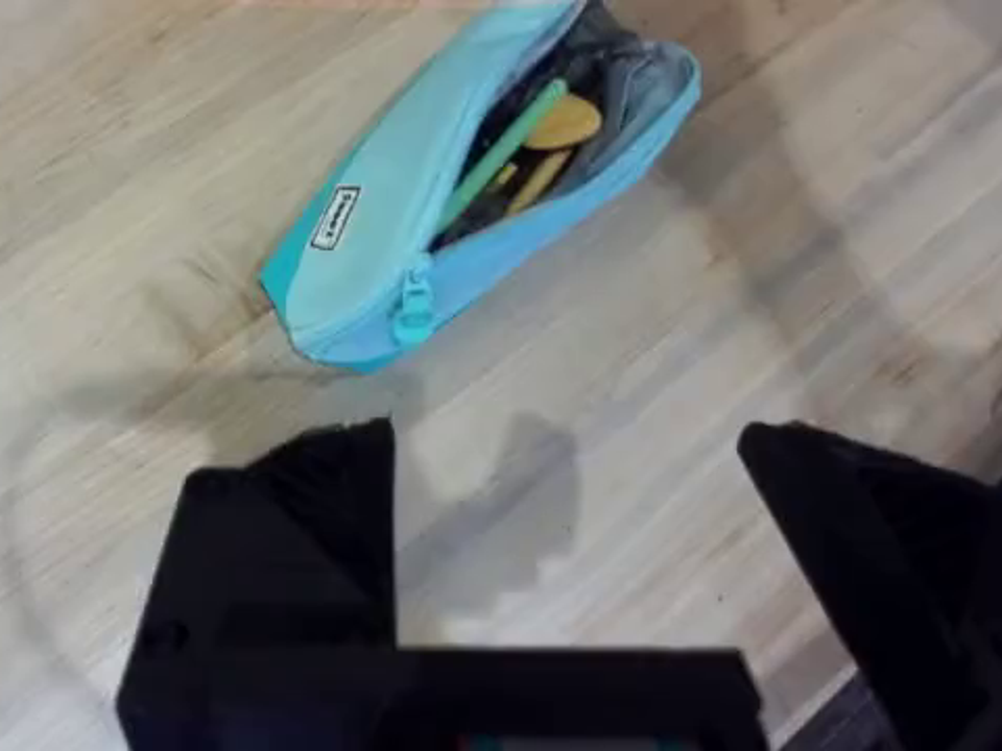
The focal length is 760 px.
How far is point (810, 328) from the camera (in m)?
0.447
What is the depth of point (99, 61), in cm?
37.9
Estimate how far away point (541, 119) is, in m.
0.380
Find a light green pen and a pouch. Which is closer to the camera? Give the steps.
Light green pen: at (512, 138), depth ≈ 37.4 cm
Pouch: at (368, 282), depth ≈ 32.2 cm
Comparison: 32.2 < 37.4
Closer: pouch
